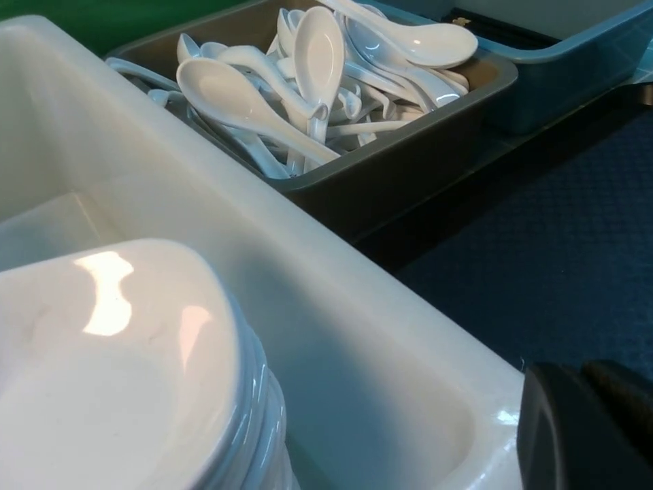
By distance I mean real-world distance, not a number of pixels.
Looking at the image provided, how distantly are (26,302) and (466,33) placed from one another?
36.7cm

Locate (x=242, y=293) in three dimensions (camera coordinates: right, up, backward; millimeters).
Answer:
(-42, -24, -305)

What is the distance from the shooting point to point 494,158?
1.685ft

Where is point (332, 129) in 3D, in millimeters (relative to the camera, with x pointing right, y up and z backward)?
(5, 86, -460)

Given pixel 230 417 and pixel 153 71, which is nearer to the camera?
pixel 230 417

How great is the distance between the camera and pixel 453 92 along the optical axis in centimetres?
45.4

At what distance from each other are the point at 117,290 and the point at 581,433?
183 mm

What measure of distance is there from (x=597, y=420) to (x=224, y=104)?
0.40m

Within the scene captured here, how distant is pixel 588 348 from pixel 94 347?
27.6 cm

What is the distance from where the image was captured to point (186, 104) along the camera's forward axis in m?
0.46

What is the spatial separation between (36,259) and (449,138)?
33.0 centimetres

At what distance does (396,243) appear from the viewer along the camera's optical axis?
1.476 ft

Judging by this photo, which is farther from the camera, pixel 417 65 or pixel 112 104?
pixel 417 65

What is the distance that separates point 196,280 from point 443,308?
0.716 feet

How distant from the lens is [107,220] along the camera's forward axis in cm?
50.8

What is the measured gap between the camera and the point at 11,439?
20.6 centimetres

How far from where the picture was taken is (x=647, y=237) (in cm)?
42.6

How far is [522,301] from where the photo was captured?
1.297 ft

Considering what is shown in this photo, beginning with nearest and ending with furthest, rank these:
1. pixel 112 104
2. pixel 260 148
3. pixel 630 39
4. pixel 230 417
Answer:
pixel 230 417 → pixel 112 104 → pixel 260 148 → pixel 630 39

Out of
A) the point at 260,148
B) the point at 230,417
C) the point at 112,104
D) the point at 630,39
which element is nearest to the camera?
the point at 230,417

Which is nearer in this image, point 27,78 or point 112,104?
point 112,104

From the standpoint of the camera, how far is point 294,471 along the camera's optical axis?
32.4 cm

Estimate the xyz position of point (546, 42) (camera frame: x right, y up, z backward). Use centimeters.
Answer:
(23.0, 21.1, -64.5)
